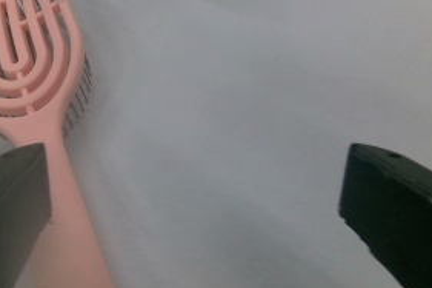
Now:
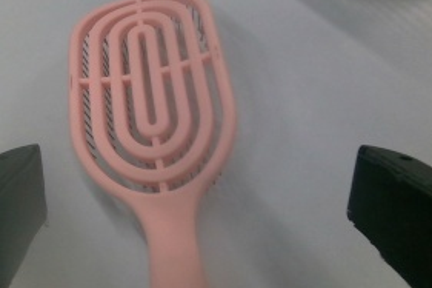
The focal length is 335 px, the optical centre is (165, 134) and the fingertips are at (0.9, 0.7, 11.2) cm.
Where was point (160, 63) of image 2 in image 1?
[19, 19]
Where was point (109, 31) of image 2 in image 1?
out of view
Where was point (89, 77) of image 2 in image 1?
out of view
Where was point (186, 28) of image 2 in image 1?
out of view
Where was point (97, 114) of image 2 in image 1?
out of view
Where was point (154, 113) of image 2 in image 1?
[15, 55]
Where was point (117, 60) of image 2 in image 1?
out of view
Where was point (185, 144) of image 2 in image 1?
[44, 72]
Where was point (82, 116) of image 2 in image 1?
out of view
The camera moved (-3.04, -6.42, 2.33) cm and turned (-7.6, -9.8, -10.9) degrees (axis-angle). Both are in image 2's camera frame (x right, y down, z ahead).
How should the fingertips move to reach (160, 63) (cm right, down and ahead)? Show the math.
Same point in image 1: (19, 19)
Lens distortion: small
Without the rotation = (19, 19) rotated by (7.6, 9.8, 10.9) degrees = (104, -46)
Parallax in y = -46 - 63 = -109 px
Pixels from centre = -46 - 134 = -180 px
Depth = (focal length * move down - pixels from centre * move ahead) / parallax = (335 * (-6.42) - (-180) * 2.33) / (-109) = (-2150.7 - (-419.4)) / (-109) = -1731.3 / (-109) = 15.9 cm
Right of the camera = (x - centre x) * depth / focal length = (160 - 165) * 15.9 / 335 = -0.2 cm
Down from the camera = (y - centre y) * depth / focal length = (63 - 134) * 15.9 / 335 = -3.4 cm
Offset = (right, down, depth) - fingertips = (-0.2, -3.4, 15.9) - (0.9, 0.7, 11.2) = (-1.1, -4.1, 4.7) cm
Is that point where the fingertips would close? no
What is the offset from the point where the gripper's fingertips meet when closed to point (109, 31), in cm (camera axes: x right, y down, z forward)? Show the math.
Same point in image 1: out of view, so can't triangulate
Depth by eye ≈ 17.7 cm
Right of the camera = (x - centre x) * depth / focal length = (109 - 165) * 17.7 / 335 = -3.0 cm
Down from the camera = (y - centre y) * depth / focal length = (31 - 134) * 17.7 / 335 = -5.4 cm
Offset = (right, down, depth) - fingertips = (-3.0, -5.4, 17.7) - (0.9, 0.7, 11.2) = (-3.9, -6.1, 6.5) cm
Is that point where the fingertips would close? no
